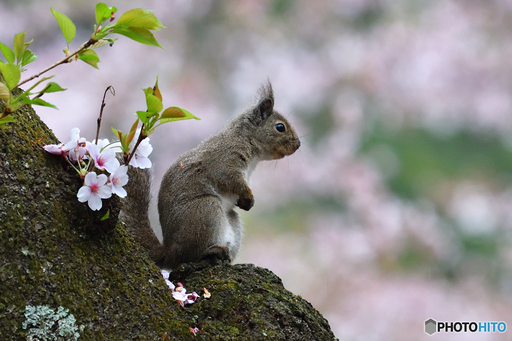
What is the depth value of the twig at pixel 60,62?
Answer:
26.3 inches
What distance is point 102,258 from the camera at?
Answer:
28.3 inches
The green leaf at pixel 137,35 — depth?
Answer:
26.4 inches
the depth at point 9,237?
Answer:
26.6 inches
